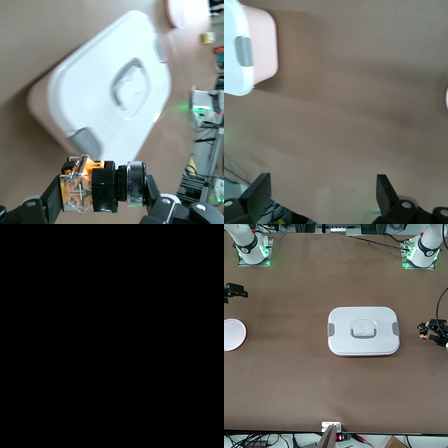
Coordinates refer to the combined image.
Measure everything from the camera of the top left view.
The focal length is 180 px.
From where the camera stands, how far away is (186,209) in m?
0.11

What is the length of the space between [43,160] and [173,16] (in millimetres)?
852

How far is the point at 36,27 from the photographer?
390 mm

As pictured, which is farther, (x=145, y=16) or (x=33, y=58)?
(x=145, y=16)

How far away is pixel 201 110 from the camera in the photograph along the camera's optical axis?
41.50 inches

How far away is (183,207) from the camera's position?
0.360 ft

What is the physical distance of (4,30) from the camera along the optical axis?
346 mm

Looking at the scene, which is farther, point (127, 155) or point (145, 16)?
point (145, 16)

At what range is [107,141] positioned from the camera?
322 millimetres

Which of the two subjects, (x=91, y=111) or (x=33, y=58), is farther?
(x=33, y=58)

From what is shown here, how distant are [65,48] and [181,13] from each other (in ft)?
2.51

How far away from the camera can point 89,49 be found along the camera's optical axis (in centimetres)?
29.4

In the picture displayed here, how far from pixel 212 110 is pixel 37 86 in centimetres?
98.9

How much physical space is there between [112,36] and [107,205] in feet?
0.95

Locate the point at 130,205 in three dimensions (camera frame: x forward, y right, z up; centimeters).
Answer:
(13.6, 1.4, -7.1)

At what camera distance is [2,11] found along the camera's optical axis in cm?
34.4

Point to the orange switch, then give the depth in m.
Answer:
(101, 185), 0.131 m

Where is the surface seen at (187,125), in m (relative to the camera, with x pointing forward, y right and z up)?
(1.030, 0.438, -0.077)
